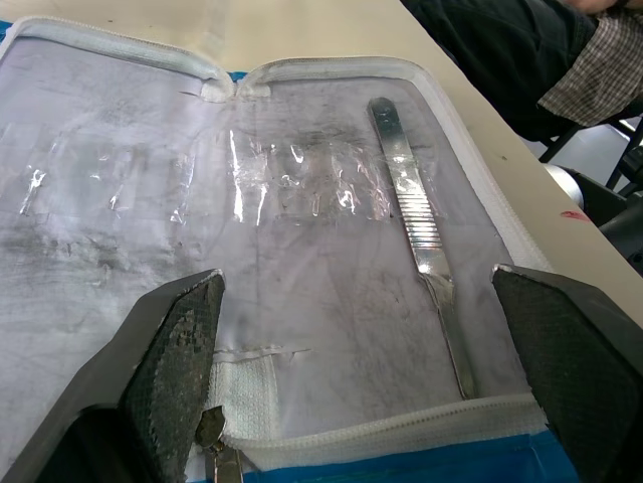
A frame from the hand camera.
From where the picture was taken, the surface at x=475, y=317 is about 99 mm away.
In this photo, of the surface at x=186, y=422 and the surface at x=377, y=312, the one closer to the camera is the surface at x=186, y=422.
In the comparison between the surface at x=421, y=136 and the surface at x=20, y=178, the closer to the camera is the surface at x=20, y=178.
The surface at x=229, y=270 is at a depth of 101 mm.
